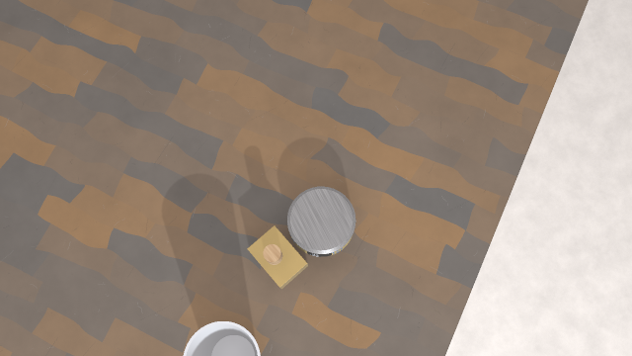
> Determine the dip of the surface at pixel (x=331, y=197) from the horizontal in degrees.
about 1 deg
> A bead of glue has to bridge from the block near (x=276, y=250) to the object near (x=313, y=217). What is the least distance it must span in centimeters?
about 0.6 centimetres
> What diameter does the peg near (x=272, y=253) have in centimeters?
about 2.1 centimetres
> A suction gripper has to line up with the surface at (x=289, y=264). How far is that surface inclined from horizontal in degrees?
about 0 deg
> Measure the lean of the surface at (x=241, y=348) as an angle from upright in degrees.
about 90 deg
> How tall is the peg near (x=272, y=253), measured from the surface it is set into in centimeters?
about 3.0 centimetres
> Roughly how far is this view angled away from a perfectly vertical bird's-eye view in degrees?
about 15 deg
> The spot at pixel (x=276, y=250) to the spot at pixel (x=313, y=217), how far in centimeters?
about 6.7 centimetres
